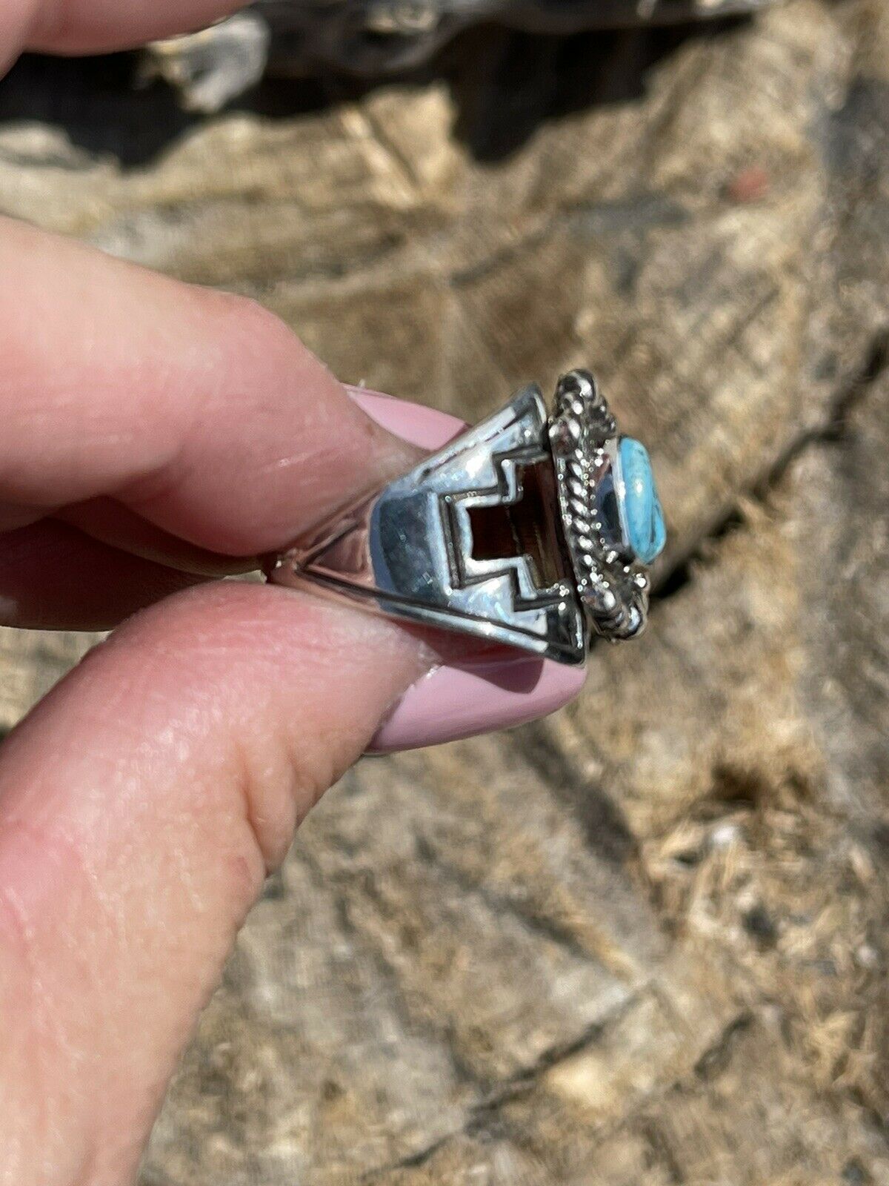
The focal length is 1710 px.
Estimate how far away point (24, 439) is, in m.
0.105
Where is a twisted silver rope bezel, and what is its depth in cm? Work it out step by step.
Position in the image: (578, 505)
Edge pixels: (568, 375), (618, 638)
Size in the image = √((618 − 568)² + (638 − 375)²) = 268 px
Actual size ≈ 1.7 cm
Distance = focal length × actual size ÷ size in the image = 1710 × 1.7 ÷ 268 = 10.8 cm
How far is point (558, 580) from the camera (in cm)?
11.1
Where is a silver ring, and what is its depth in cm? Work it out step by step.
Position in the image: (504, 531)
Edge pixels: (272, 580), (657, 498)
Size in the image = √((657 − 272)² + (580 − 498)²) = 394 px
Actual size ≈ 2.5 cm
Distance = focal length × actual size ÷ size in the image = 1710 × 2.5 ÷ 394 = 10.9 cm
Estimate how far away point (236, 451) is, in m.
0.114
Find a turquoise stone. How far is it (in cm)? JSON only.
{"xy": [640, 502], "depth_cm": 11.0}
